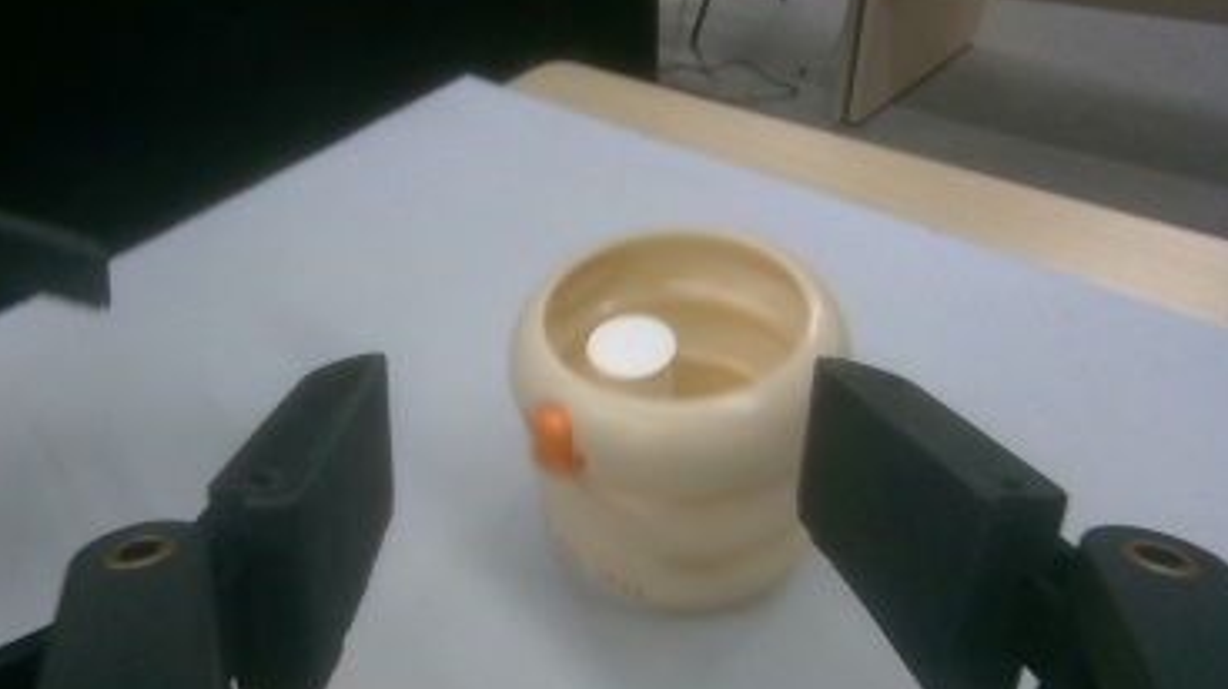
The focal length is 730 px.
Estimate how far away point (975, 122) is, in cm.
167.3
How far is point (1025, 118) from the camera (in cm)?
164.8
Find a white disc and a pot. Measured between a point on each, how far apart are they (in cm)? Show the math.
White disc: pixel (630, 346), depth ≈ 21.8 cm
Pot: pixel (677, 419), depth ≈ 18.7 cm
Difference in the image plane ≈ 2.1 cm
Depth difference = 21.8 − 18.7 = 3.1 cm
Distance = √(difference in the image plane² + depth difference²) = √(2.1² + 3.1²) = 3.7 cm
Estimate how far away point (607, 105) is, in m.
0.576
